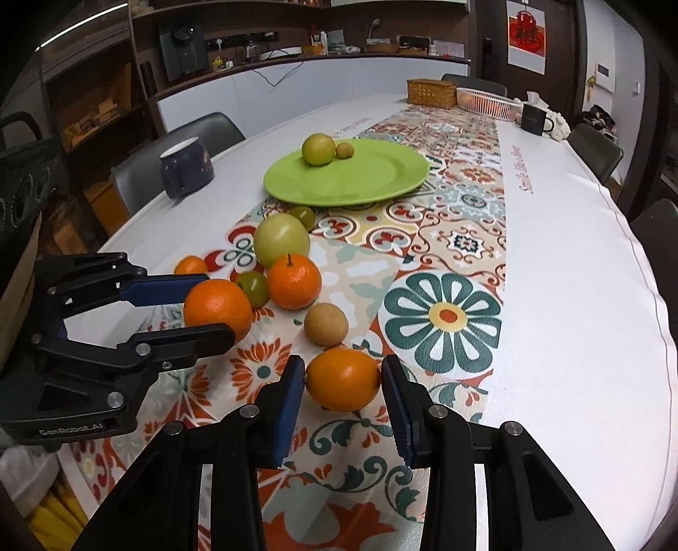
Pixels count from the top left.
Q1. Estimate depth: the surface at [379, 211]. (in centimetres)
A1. 26.7 cm

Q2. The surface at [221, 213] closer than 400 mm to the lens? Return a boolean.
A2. true

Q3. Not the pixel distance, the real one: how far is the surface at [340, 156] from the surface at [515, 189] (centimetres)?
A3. 26.4 cm

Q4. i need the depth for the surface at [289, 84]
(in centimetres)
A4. 108.1 cm

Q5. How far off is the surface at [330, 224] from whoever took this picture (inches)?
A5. 10.2 in

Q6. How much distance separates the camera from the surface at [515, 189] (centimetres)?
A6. 29.4 cm

